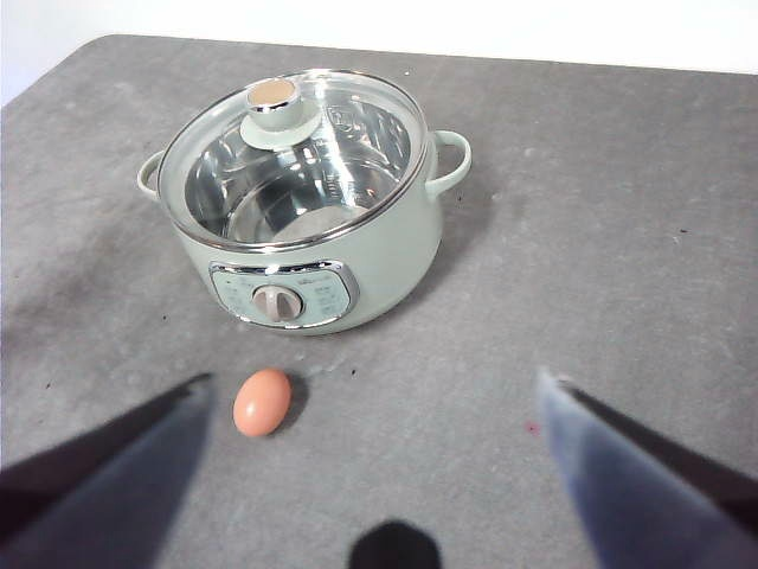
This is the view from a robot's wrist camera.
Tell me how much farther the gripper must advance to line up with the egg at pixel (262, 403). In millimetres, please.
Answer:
~249 millimetres.
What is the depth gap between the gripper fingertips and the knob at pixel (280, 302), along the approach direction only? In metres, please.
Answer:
~0.269 metres.
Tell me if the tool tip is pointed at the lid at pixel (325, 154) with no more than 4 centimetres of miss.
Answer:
Nope.
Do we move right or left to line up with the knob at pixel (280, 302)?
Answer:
Left.
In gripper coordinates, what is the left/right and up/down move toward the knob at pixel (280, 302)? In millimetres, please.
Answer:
Left by 84 millimetres, down by 93 millimetres.
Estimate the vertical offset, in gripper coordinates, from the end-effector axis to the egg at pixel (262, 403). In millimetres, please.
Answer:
Down by 172 millimetres.
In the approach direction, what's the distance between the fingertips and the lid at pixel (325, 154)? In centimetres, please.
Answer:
~44.3 centimetres.
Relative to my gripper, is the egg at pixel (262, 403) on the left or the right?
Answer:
Left.
